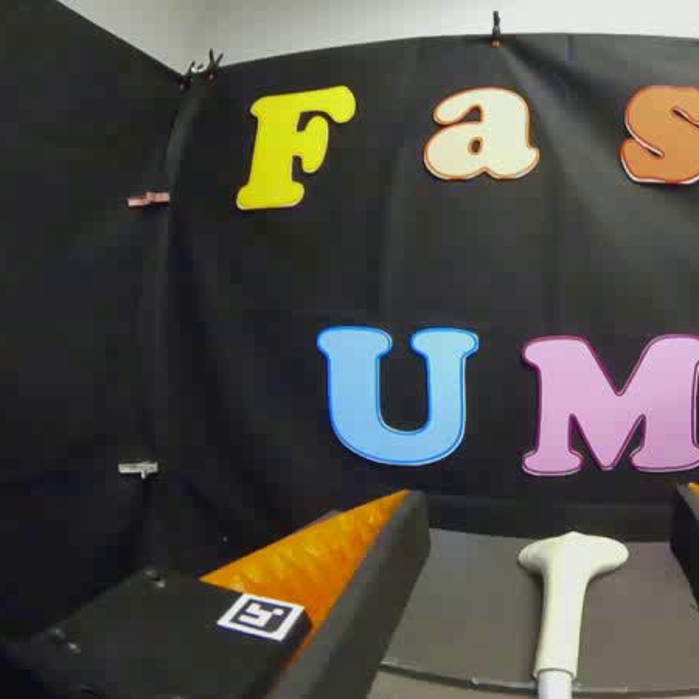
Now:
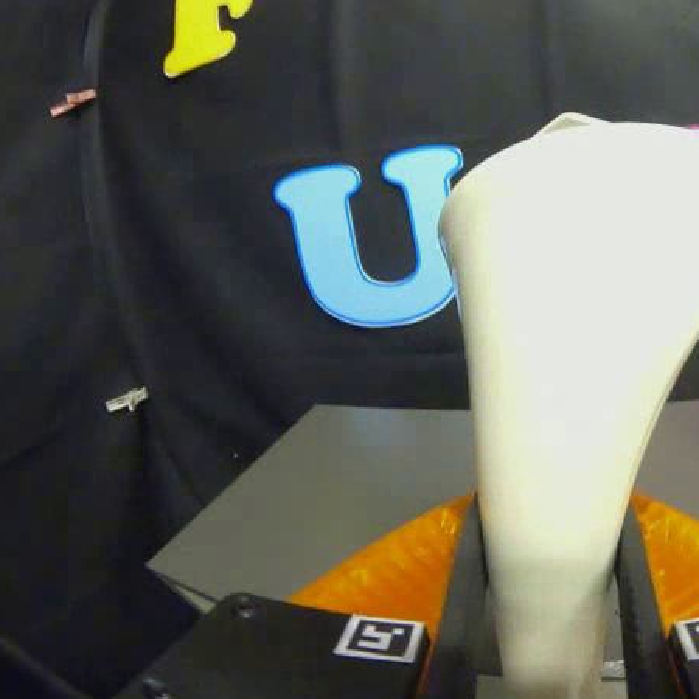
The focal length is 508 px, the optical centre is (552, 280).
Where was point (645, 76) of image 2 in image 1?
[635, 284]
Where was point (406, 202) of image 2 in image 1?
[426, 370]
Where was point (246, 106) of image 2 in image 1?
[304, 253]
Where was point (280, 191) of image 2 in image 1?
[322, 339]
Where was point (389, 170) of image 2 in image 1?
[416, 341]
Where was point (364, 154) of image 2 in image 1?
[398, 324]
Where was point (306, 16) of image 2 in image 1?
[366, 188]
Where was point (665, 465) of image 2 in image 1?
[594, 585]
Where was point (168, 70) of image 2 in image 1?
[240, 203]
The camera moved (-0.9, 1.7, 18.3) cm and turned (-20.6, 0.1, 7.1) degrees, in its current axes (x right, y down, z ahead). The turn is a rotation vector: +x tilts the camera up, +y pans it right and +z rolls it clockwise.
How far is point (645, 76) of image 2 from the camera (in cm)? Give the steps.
In image 1: (635, 284)
Lens distortion: too large to triangulate
Depth ≈ 76.3 cm
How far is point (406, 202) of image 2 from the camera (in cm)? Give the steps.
In image 1: (426, 370)
Lens distortion: too large to triangulate
Depth ≈ 80.3 cm
